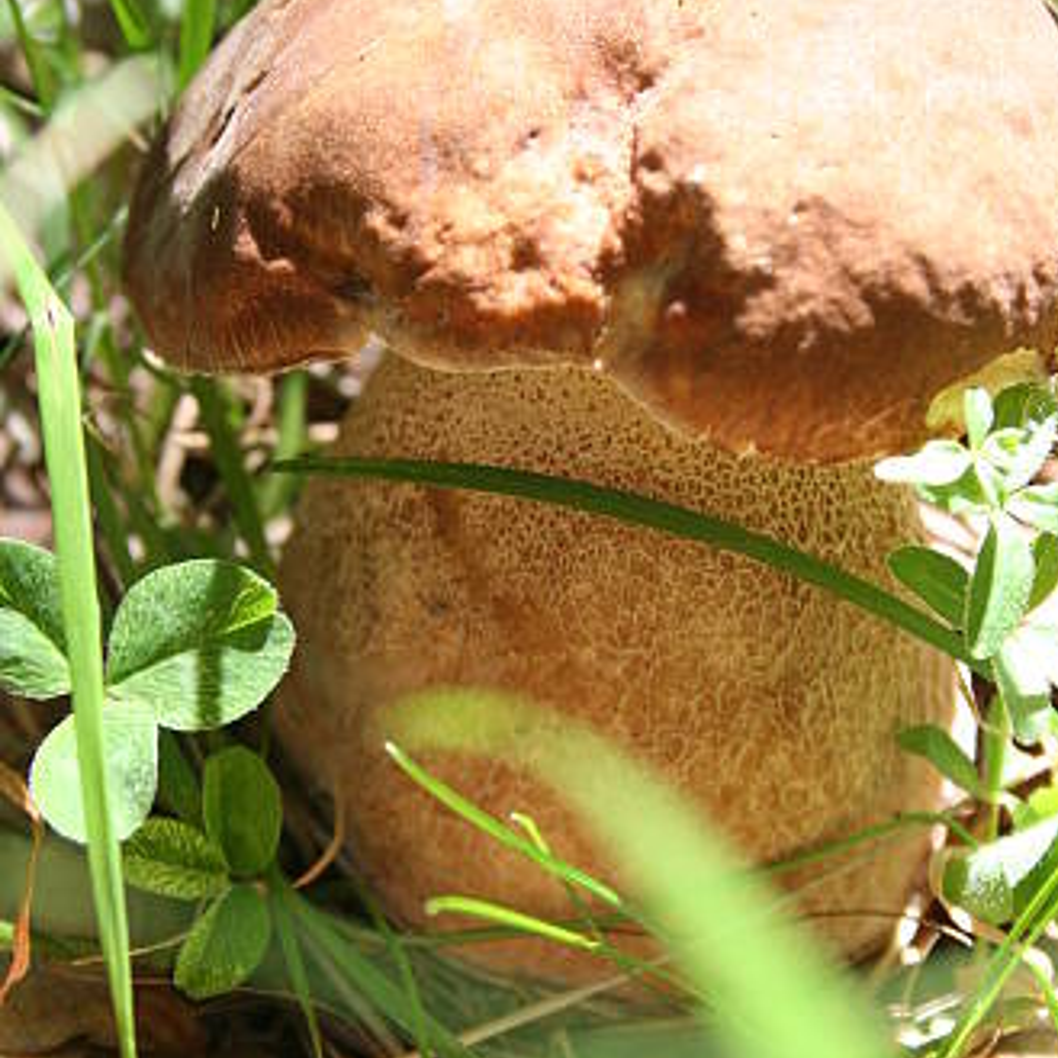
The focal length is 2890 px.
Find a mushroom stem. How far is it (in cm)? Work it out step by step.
Pixel: (602, 635)
Edges: (294, 538), (943, 718)
Span in pixels = sqrt((943 - 294)**2 + (718 - 538)**2) = 673 px
Physical span ~ 8.4 cm
Depth = focal length * physical span / span in pixels = 2890 * 8.4 / 673 = 36.1 cm
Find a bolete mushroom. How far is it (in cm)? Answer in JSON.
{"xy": [638, 323], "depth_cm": 31.1}
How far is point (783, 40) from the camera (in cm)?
31.1
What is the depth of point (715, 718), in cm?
35.4
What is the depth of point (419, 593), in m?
0.36
